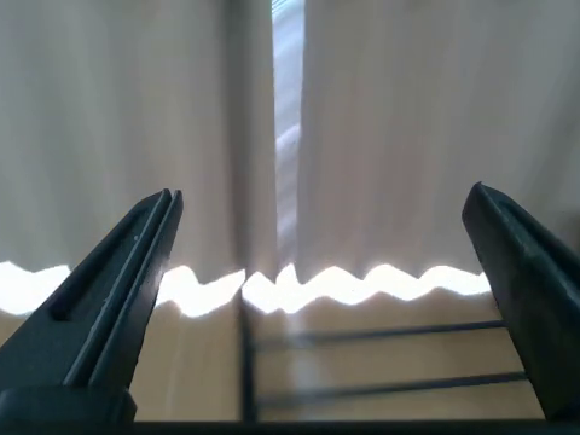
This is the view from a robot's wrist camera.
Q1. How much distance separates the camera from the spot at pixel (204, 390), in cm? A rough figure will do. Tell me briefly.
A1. It's about 85 centimetres away.

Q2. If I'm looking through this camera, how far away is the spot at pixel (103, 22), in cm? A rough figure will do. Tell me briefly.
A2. Close to 77 centimetres.

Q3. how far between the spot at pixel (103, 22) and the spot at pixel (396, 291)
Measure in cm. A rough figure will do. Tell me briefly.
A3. About 98 centimetres, straight-line.

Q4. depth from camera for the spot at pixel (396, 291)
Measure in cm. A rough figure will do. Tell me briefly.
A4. It's roughly 113 centimetres from the lens.

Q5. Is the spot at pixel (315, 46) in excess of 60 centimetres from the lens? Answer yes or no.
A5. yes

